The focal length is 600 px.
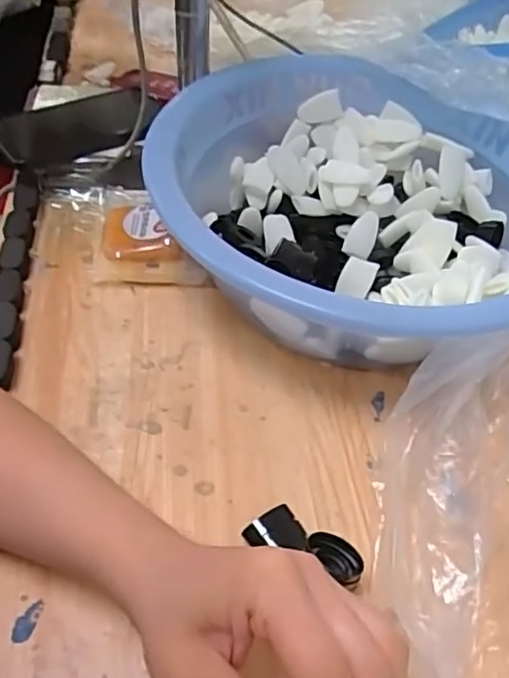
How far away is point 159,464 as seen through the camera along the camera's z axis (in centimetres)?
40.4

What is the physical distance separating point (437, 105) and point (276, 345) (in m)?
0.286

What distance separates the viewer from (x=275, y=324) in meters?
0.439

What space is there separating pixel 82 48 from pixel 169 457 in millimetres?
619

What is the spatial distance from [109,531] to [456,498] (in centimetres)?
22.0

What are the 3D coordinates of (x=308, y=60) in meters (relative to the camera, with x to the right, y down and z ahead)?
(0.054, -0.264, 0.580)

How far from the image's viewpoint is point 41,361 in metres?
0.462

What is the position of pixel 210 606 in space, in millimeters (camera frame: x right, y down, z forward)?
(-15, 97, 213)

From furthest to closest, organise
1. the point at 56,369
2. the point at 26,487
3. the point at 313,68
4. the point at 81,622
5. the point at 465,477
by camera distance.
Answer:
the point at 313,68 → the point at 56,369 → the point at 465,477 → the point at 81,622 → the point at 26,487

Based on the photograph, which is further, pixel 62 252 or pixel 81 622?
pixel 62 252

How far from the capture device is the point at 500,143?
1.842 feet

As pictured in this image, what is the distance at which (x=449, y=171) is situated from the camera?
55.5cm

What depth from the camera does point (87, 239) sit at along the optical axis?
1.834 ft

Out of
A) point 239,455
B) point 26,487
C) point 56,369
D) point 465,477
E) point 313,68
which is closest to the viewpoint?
point 26,487

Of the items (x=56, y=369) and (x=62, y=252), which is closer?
(x=56, y=369)

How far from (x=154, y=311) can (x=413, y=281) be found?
0.212m

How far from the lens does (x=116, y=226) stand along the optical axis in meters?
0.524

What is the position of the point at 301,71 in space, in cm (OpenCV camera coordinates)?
(4.6, -25.2, 57.5)

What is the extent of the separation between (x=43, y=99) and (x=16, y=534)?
1.641 ft

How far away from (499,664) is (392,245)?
35.6 centimetres

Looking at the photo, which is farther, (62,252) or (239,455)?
(62,252)

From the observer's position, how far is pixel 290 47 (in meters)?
0.602

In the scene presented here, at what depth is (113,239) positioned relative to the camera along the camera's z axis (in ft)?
1.657
